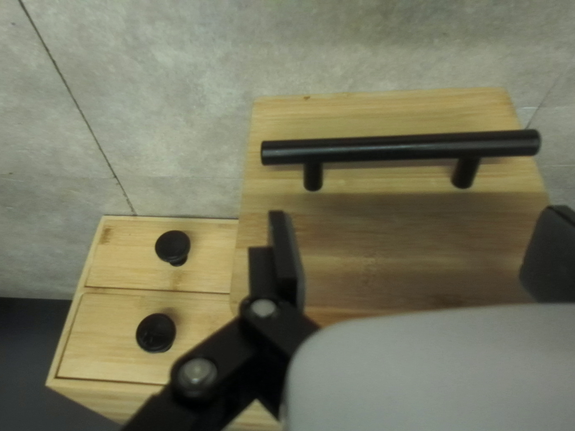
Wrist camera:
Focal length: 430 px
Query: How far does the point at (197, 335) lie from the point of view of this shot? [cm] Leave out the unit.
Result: 35.0
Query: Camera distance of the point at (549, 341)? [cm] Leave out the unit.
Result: 7.9
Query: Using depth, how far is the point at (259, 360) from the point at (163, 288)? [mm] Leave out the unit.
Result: 290
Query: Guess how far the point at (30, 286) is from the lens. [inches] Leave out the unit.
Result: 23.1
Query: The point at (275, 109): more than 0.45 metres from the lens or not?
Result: Nope.
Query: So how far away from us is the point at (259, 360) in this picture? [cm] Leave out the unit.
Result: 10.3
